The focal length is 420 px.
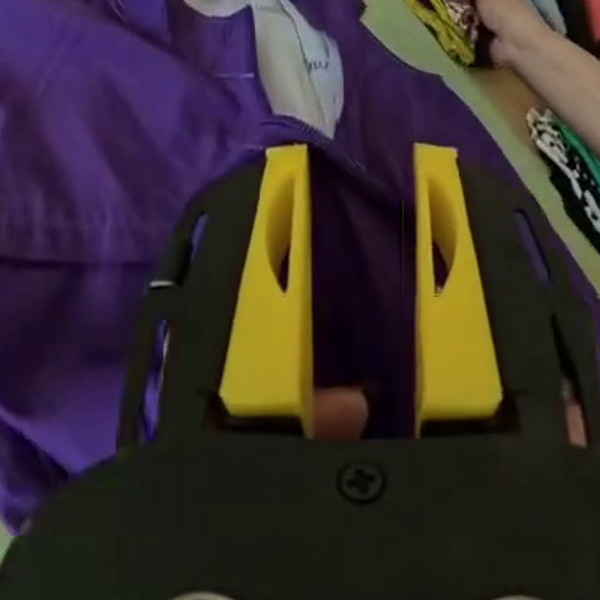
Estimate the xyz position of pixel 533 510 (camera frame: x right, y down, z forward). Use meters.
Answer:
(0.030, 0.031, 0.051)

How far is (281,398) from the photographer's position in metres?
0.073

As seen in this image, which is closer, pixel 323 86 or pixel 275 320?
pixel 275 320

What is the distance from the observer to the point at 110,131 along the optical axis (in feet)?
0.861

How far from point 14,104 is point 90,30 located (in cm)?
9.0

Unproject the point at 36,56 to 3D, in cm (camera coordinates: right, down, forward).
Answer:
(-20.2, -15.8, 24.1)

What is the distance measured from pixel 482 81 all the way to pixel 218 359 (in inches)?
27.88

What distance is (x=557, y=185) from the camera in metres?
0.585

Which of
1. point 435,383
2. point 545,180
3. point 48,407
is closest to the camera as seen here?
point 435,383

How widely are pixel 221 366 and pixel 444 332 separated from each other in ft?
0.134

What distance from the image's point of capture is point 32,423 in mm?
203

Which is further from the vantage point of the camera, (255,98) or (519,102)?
(519,102)

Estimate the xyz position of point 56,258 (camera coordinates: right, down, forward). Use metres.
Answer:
(-0.143, -0.015, 0.229)

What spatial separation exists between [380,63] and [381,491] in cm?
47.6

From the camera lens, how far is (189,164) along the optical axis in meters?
0.284

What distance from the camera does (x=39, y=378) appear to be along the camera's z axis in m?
0.212

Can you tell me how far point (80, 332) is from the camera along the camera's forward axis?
23.0 cm

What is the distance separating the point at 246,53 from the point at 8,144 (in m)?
0.200

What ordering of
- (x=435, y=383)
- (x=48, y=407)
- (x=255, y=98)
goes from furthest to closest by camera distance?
(x=255, y=98) → (x=48, y=407) → (x=435, y=383)

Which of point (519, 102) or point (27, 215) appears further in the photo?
point (519, 102)

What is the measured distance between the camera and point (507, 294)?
0.078 meters

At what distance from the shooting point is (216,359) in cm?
7.8

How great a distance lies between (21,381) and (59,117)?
0.170 metres
